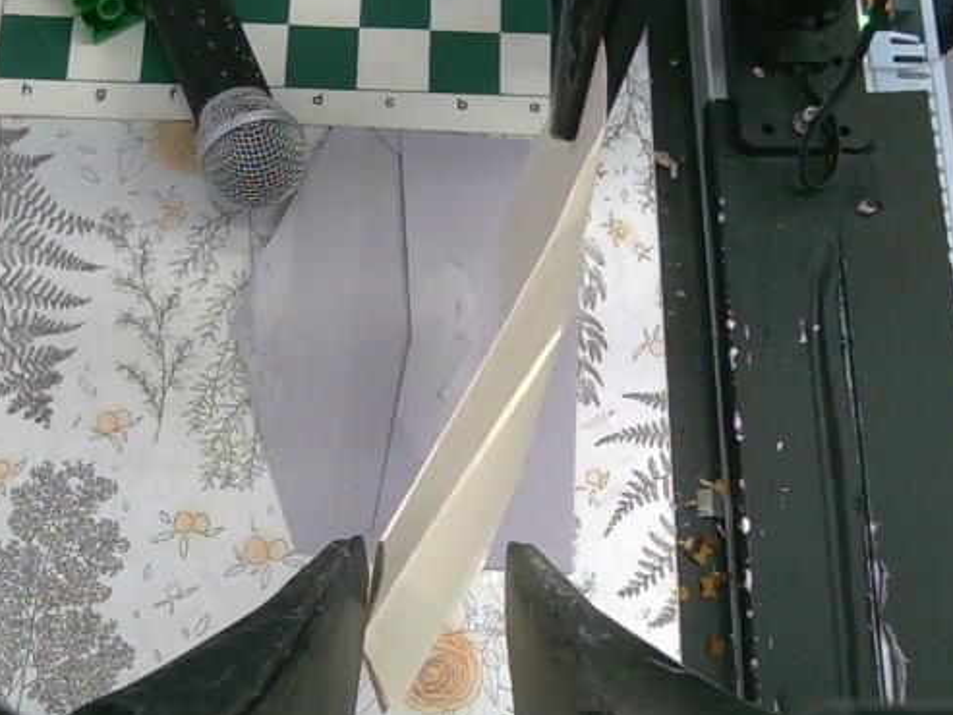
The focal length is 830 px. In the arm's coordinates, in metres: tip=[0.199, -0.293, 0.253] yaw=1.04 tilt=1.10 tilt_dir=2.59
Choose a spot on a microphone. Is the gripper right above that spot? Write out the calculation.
Microphone: pixel (252, 140)
Spot straight below the gripper: (421, 614)
Error right in the image ≈ -0.077 m
Error up in the image ≈ 0.206 m
Image right, in the arm's axes = (cos(yaw), sin(yaw)) = (cos(1.04), sin(1.04)) = (0.506, 0.862)
Image up, in the arm's axes = (-sin(yaw), cos(yaw)) = (-0.862, 0.506)
Move = error right * image right + error up * image up = -0.077 * (0.506, 0.862) + 0.206 * (-0.862, 0.506) = (-0.217, 0.038) m
Target = tip + move = (0.199, -0.293) + (-0.217, 0.038) = (-0.018, -0.255) m
Length of the move = sqrt((-0.217)^2 + 0.038^2) = 0.220 m
Lined up (within 0.02 m)? 0.220 >= 0.02, so no
